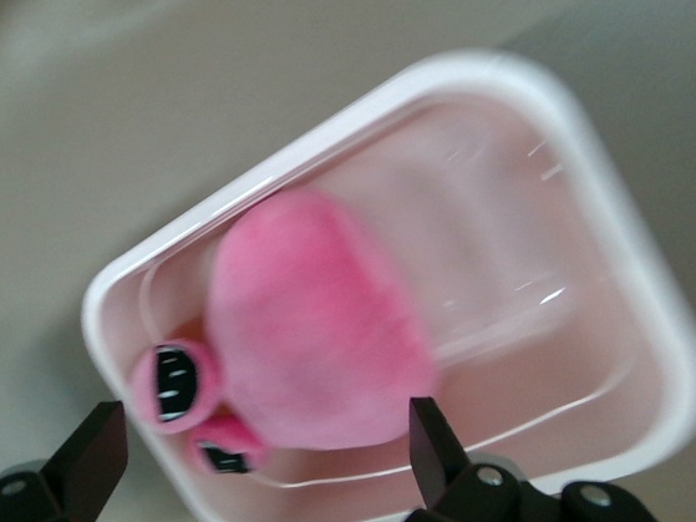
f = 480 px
left/right + up/down from the gripper's centerline to the box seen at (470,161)
Give it in centimetres. Use signs: + is left and down.
Answer: [-13.9, -8.9]
For the next grasp on the plush, shift left or shift right?
Answer: right
